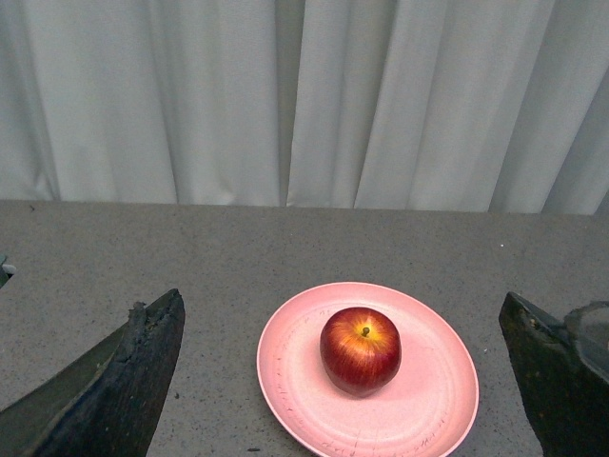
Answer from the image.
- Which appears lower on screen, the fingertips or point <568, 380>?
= point <568, 380>
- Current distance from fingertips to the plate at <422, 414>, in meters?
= 0.324
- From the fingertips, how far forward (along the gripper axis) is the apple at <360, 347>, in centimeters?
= 17.4
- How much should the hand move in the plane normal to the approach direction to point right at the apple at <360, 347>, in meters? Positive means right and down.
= [0.042, 0.200]
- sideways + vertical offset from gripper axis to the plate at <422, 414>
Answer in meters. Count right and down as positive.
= [0.104, 0.267]
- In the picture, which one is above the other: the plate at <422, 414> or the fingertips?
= the fingertips
